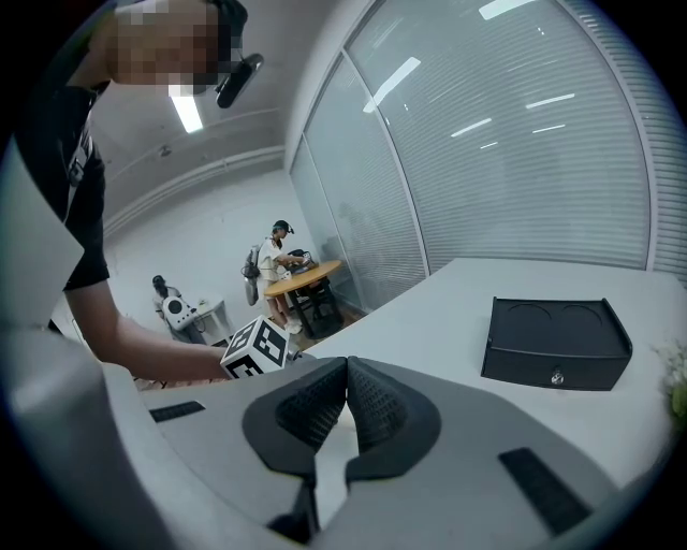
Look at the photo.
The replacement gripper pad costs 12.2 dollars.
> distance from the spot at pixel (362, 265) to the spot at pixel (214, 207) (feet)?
I'd say 9.7 feet.
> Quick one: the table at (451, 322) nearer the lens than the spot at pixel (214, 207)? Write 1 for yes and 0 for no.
1
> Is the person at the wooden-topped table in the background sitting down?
No, that person is standing.
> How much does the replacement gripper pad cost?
12.2 dollars
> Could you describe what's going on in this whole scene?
A gripper with dark, textured jaws is held over a pale work surface in a white room with frosted or blind-covered glass panels. Someone in a dark top leans in close on the left, next to a cube with black-and-white markers. Farther back, other people stand at tables, one of them a wooden-topped table.
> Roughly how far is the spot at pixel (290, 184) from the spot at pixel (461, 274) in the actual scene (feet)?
It comes to 11.0 feet.
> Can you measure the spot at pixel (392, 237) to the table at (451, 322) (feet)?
Close to 3.1 feet.
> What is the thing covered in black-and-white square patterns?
A marker cube
